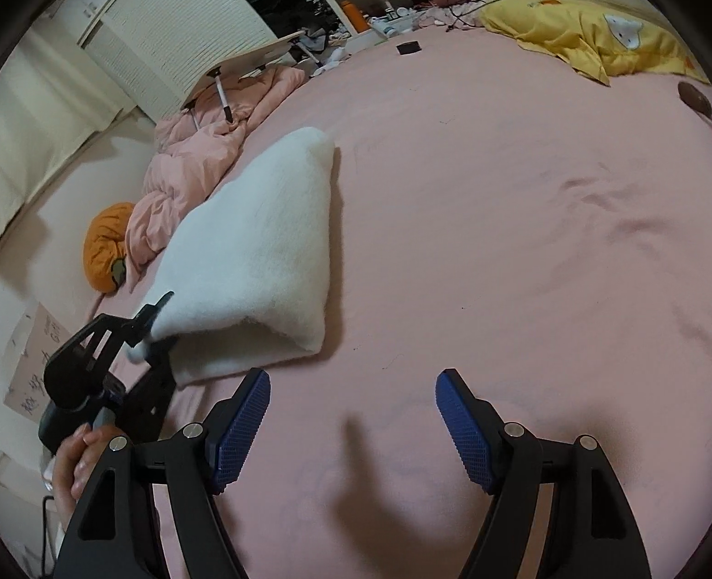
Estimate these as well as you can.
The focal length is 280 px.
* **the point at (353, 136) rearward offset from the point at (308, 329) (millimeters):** 195
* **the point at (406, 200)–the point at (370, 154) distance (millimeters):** 119
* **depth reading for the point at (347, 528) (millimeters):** 118
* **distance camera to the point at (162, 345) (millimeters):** 200
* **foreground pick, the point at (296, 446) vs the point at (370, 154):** point at (296, 446)
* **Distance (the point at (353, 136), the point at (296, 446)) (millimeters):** 394
